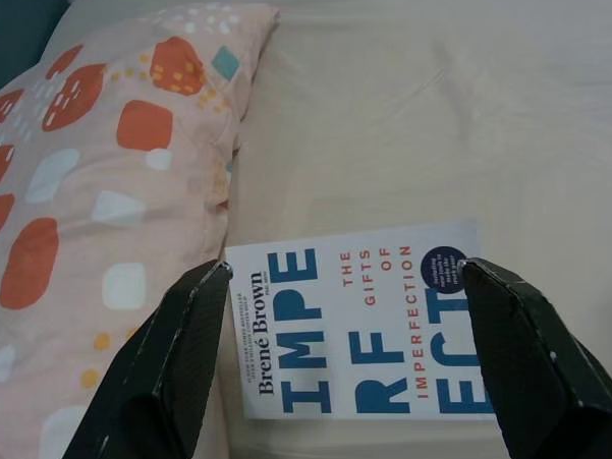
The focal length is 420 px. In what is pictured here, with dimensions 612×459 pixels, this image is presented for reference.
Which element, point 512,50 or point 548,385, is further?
point 512,50

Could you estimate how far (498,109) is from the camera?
42.5cm

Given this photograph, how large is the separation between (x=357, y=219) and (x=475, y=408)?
0.192 m

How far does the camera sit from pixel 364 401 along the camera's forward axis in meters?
0.319

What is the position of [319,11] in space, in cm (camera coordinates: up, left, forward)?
(31.7, -1.9, 59.5)

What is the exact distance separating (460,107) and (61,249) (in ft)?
1.334

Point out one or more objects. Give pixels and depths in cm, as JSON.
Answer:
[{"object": "white book", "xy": [365, 333], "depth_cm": 32.1}, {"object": "pillow", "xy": [100, 188], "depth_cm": 35.7}]

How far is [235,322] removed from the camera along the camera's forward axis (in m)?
0.353

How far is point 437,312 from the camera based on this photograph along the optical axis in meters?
0.304

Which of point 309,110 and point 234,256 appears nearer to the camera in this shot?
point 234,256

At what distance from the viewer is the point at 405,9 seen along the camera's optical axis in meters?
0.547

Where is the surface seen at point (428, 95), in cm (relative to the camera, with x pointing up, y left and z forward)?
(15.2, -13.8, 46.1)

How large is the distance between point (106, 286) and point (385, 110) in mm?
336

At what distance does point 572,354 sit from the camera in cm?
6.9

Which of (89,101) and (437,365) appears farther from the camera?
(89,101)

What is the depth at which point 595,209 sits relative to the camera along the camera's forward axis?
34.5 centimetres

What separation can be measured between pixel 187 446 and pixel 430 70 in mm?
490

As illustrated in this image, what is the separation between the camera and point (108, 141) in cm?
38.1
